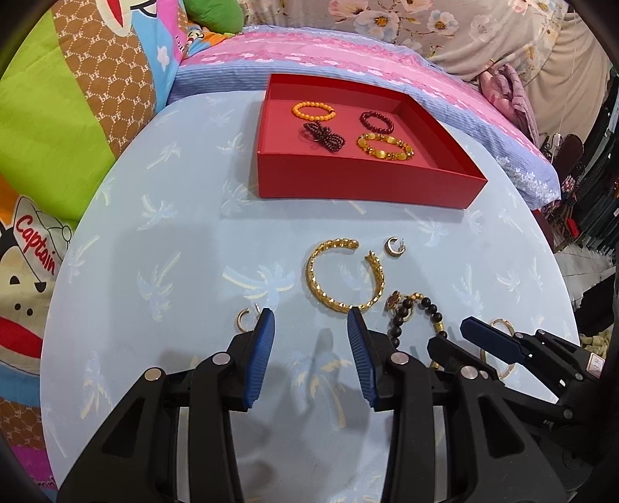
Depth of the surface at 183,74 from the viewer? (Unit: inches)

Estimated at 13 inches.

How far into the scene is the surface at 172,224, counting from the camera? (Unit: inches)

The depth is 7 inches.

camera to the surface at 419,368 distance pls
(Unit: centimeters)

Somewhere near 7 centimeters.

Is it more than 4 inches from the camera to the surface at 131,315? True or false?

true

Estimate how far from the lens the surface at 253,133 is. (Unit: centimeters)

Close to 27 centimeters.

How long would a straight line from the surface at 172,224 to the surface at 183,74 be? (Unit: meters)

About 0.40 meters apart.

